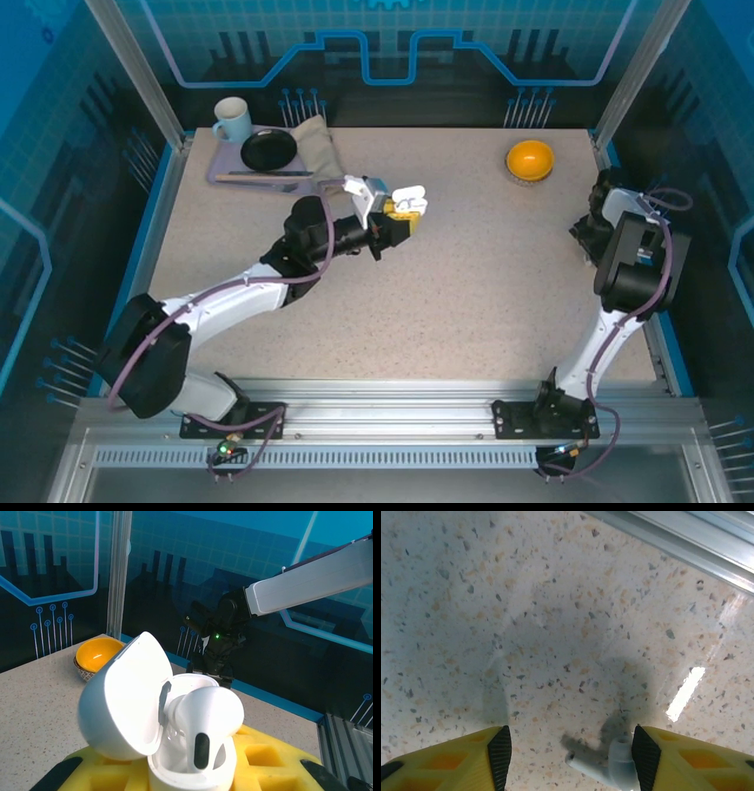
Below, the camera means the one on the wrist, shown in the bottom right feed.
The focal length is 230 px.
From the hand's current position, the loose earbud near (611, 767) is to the right.
